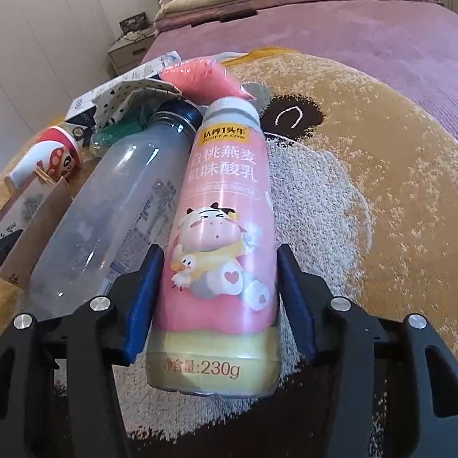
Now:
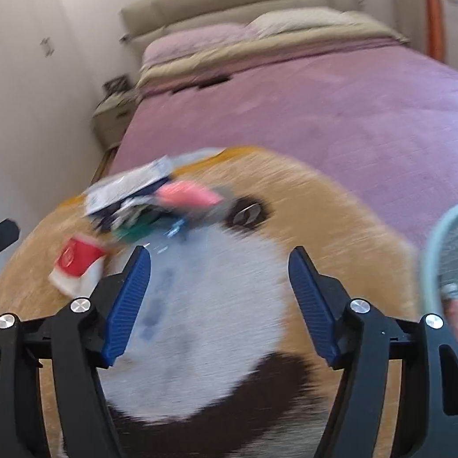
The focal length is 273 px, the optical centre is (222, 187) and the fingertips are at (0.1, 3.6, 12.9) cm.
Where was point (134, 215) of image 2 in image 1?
[125, 101]
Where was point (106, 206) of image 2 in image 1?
[93, 107]
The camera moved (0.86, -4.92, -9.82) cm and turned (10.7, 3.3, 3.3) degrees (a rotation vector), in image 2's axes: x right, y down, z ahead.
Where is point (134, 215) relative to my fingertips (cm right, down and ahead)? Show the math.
Same point in image 1: (125, 101)
Lens distortion: too large to triangulate
Estimated depth ≈ 27.6 cm
Right of the camera ≈ -9.2 cm
Down from the camera ≈ 3.0 cm
From the fingertips = (right, down, depth) - fingertips = (-9.2, 3.0, 27.6) - (0.1, 3.6, 12.9) = (-9.3, -0.6, 14.7) cm
Is that point where the fingertips would close? no
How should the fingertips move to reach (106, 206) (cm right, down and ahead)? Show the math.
Same point in image 1: (93, 107)
Lens distortion: too large to triangulate
Estimated depth ≈ 33.3 cm
Right of the camera ≈ -15.1 cm
Down from the camera ≈ 2.6 cm
From the fingertips = (right, down, depth) - fingertips = (-15.1, 2.6, 33.3) - (0.1, 3.6, 12.9) = (-15.2, -1.0, 20.4) cm
Is that point where the fingertips would close? no
